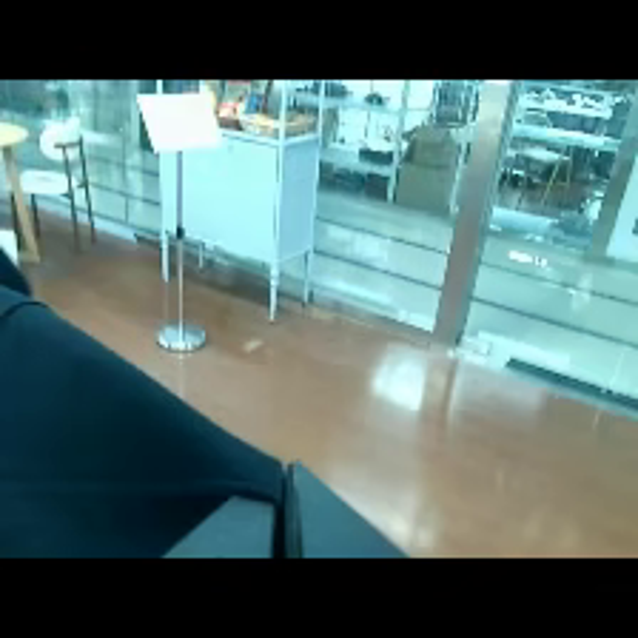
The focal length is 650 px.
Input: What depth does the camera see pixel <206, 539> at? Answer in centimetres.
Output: 13.8 centimetres
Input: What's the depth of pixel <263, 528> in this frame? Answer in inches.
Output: 5.8 inches
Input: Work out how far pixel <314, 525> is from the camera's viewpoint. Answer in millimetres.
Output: 149 millimetres
